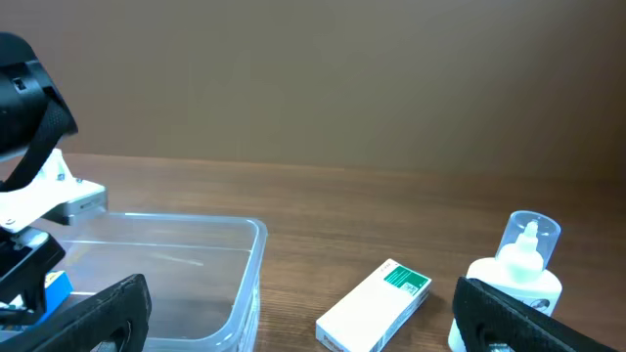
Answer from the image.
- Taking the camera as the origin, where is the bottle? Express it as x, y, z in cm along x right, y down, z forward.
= 14.4, 6.9, 22.3
